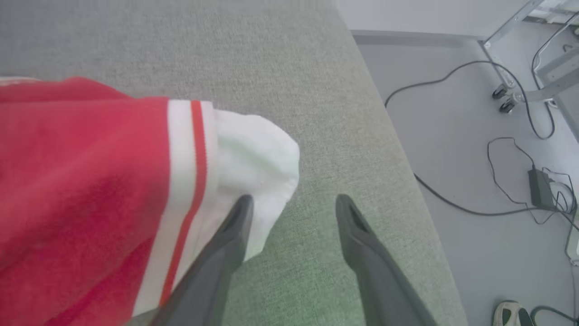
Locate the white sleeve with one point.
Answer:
[253, 153]

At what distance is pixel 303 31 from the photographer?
239 mm

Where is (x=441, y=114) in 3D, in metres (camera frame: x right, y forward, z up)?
(0.511, 0.730, 0.158)

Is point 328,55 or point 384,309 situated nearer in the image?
point 384,309

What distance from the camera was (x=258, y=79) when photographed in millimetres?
201

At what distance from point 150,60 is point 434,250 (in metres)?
0.28

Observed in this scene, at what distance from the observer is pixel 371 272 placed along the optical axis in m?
0.07

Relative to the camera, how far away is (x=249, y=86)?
0.642ft

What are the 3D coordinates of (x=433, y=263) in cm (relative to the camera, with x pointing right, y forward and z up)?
(11.7, 17.7, -8.3)

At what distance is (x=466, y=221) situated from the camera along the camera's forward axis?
0.61m

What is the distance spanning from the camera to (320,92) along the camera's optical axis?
0.694 feet

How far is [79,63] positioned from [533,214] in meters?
1.07

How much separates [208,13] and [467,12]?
33.46 inches

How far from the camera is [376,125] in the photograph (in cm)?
21.4

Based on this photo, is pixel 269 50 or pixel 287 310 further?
pixel 269 50

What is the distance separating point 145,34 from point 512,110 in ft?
3.73

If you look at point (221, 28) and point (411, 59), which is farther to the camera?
point (411, 59)

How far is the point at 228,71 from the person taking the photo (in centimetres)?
19.7
